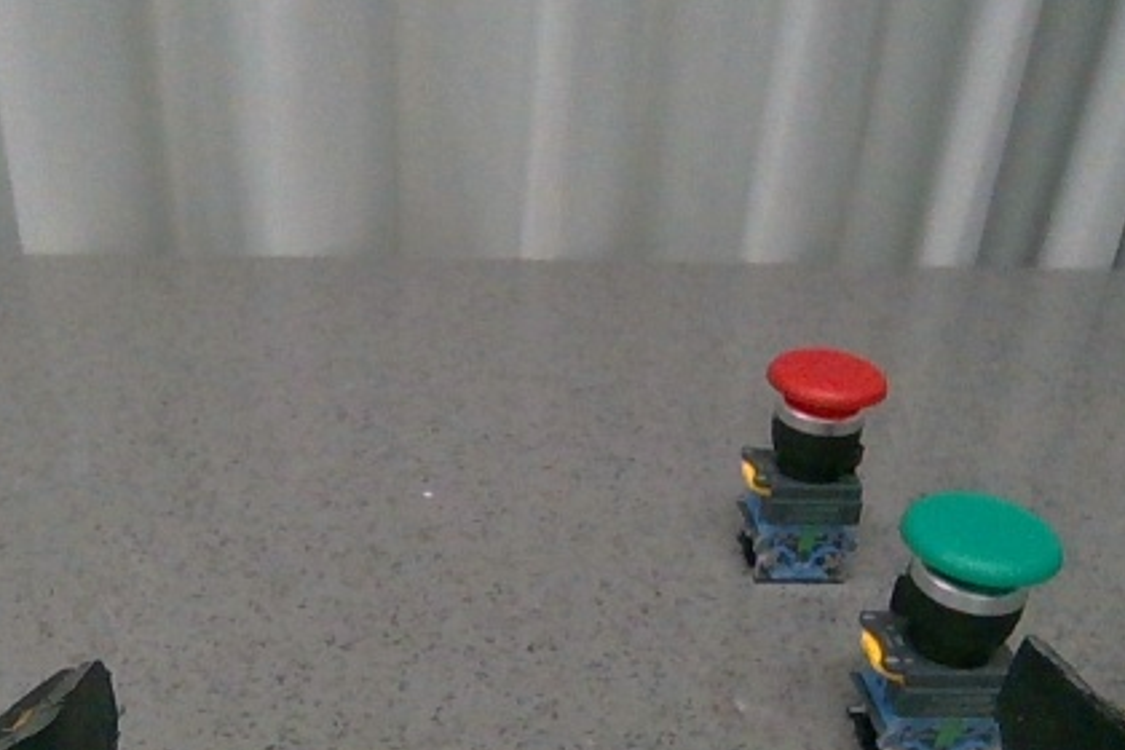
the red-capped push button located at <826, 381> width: 3.5 centimeters
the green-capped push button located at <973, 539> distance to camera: 26.1 centimeters
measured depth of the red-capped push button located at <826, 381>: 33.9 centimeters
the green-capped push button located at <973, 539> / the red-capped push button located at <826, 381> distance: 9.0 centimeters
